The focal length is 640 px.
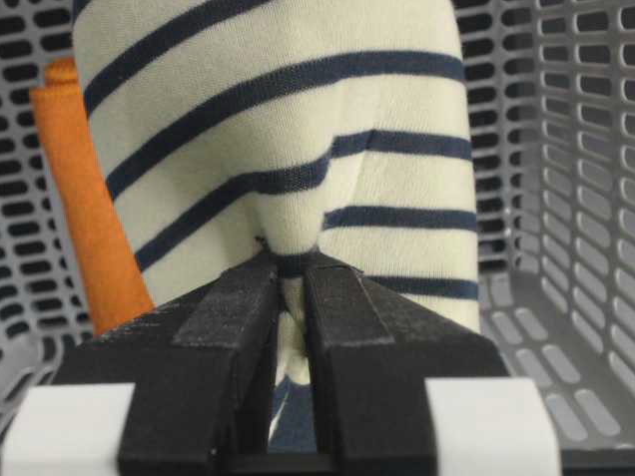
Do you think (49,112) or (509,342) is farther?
(509,342)

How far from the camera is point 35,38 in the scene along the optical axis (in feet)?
1.227

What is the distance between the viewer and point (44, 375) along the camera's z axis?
1.422 feet

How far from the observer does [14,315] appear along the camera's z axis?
436 mm

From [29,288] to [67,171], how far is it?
0.165 metres

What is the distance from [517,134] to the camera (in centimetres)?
40.5

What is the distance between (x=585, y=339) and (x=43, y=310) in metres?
0.355

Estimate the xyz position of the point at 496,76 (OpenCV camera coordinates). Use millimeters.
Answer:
(109, -99, 388)

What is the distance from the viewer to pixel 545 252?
40.4 cm

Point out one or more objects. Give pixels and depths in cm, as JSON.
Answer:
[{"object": "folded orange cloth", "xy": [88, 220], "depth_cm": 31.5}, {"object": "slotted basket walls", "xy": [576, 199], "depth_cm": 35.5}]

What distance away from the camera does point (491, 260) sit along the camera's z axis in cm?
43.5

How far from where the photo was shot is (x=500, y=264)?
43.5 centimetres

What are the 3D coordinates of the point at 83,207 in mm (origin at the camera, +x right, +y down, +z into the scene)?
(-116, -15, 312)

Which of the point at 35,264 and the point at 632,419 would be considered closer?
the point at 632,419

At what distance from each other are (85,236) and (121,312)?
0.146 ft

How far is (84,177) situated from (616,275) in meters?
0.269

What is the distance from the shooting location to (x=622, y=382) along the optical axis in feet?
1.089
